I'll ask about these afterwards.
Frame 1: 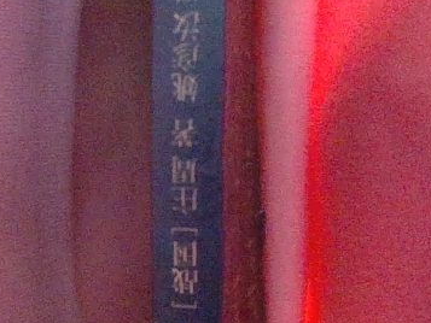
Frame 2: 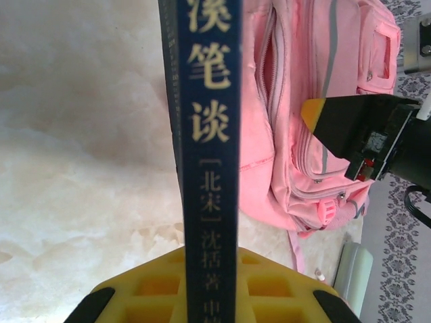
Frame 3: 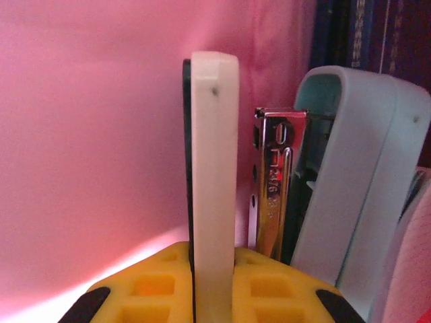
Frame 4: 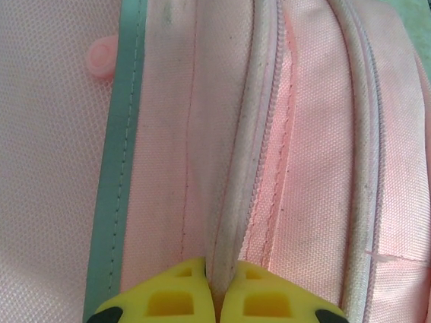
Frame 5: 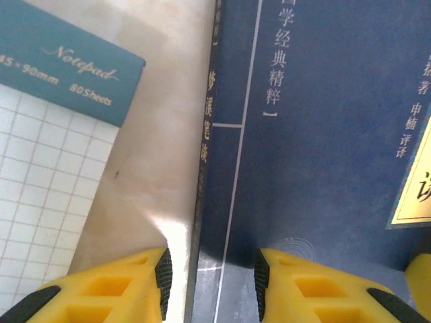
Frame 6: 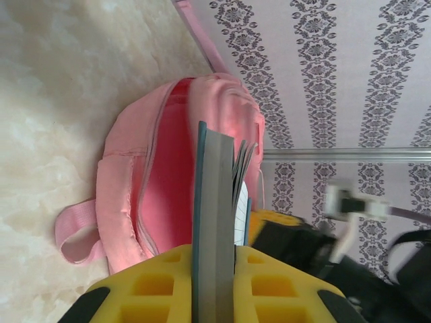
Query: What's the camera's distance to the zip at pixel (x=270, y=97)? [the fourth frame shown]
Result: The zip at pixel (x=270, y=97) is at a depth of 8.6 cm.
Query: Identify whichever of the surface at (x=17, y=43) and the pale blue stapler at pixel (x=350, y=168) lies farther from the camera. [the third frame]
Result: Of the surface at (x=17, y=43) and the pale blue stapler at pixel (x=350, y=168), the one with the larger depth is the surface at (x=17, y=43).
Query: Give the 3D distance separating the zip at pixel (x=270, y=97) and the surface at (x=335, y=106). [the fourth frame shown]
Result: The distance of the zip at pixel (x=270, y=97) from the surface at (x=335, y=106) is about 3.9 cm.
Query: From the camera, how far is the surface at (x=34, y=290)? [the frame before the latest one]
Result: The camera is separated from the surface at (x=34, y=290) by 7.7 cm.
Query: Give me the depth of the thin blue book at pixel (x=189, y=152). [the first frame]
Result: From the lens, the thin blue book at pixel (x=189, y=152) is about 5.5 cm away.
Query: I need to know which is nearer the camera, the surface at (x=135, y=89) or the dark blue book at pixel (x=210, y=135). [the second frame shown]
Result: Of the surface at (x=135, y=89) and the dark blue book at pixel (x=210, y=135), nearest the camera position is the dark blue book at pixel (x=210, y=135).
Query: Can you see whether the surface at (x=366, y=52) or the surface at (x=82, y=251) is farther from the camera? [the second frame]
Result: Of the two, the surface at (x=366, y=52) and the surface at (x=82, y=251), the farther is the surface at (x=366, y=52).
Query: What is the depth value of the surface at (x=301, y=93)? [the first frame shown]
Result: The depth at the surface at (x=301, y=93) is 11.6 cm.
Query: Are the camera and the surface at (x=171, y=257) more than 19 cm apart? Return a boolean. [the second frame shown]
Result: false
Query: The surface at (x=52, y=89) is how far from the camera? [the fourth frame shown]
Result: The depth at the surface at (x=52, y=89) is 12.9 cm.
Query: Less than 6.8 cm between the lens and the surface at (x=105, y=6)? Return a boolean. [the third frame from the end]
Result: false
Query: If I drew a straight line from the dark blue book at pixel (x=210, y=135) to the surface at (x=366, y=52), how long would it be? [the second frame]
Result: Measured in 3D, the distance from the dark blue book at pixel (x=210, y=135) to the surface at (x=366, y=52) is 43.1 cm.
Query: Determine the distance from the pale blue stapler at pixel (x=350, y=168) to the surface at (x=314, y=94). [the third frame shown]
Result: distance from the pale blue stapler at pixel (x=350, y=168) to the surface at (x=314, y=94) is roughly 3.0 cm
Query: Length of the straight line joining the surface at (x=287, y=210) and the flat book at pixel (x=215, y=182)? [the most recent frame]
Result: The direct distance between the surface at (x=287, y=210) and the flat book at pixel (x=215, y=182) works out to 87.0 cm.
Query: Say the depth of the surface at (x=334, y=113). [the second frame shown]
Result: From the lens, the surface at (x=334, y=113) is about 24.5 cm away.
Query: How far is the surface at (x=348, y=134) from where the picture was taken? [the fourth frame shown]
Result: The range from the camera to the surface at (x=348, y=134) is 11.0 cm.
